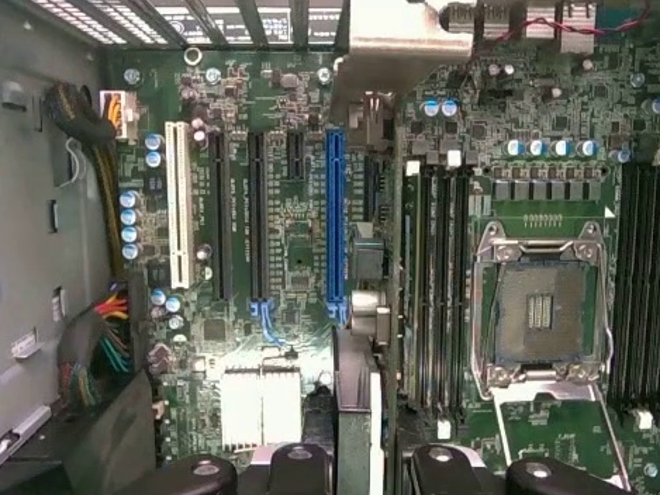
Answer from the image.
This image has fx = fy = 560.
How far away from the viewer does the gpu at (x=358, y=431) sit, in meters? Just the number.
0.127
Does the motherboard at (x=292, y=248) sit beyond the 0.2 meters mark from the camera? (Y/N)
Y.
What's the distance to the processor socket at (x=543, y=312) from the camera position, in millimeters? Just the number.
313
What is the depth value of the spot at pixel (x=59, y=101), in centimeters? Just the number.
22.7
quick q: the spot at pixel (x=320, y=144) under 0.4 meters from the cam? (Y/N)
Y.
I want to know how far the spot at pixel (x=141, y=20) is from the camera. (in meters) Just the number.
0.233
